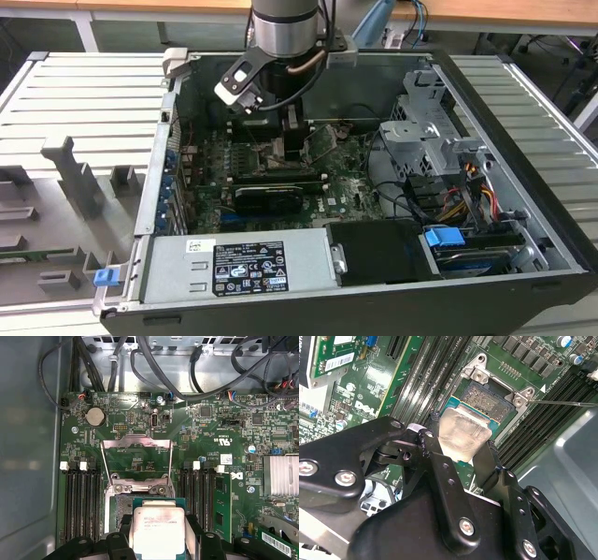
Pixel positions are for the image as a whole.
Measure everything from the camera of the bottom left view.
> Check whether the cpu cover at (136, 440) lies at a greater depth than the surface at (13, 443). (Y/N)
Y
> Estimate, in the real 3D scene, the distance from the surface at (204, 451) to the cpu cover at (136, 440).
Measured point to point, the surface at (204, 451) and the cpu cover at (136, 440) are 76 mm apart.
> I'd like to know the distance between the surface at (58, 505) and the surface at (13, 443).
The vector from the surface at (58, 505) to the surface at (13, 443) has a length of 89 mm.
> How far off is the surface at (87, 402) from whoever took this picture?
The estimated depth of the surface at (87, 402) from the camera is 206 mm.
